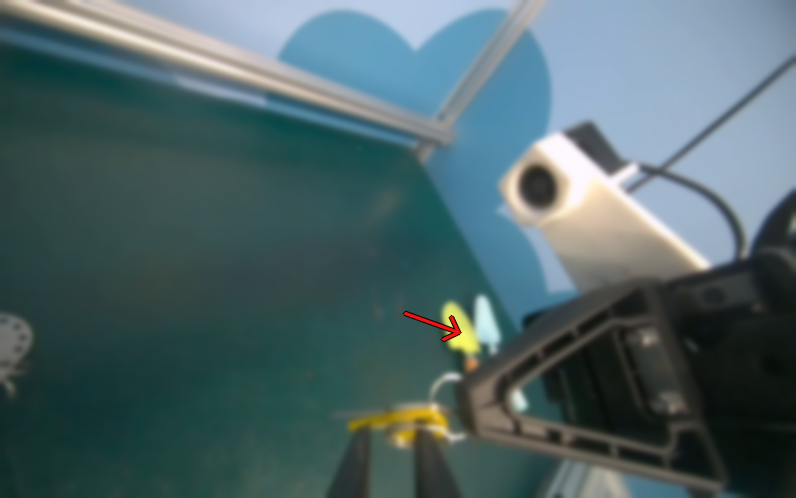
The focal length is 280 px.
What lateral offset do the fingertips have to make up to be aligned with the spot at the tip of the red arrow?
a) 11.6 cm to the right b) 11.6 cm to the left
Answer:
a) 11.6 cm to the right
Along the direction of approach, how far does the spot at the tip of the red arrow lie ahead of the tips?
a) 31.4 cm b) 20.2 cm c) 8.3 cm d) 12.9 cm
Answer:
a) 31.4 cm
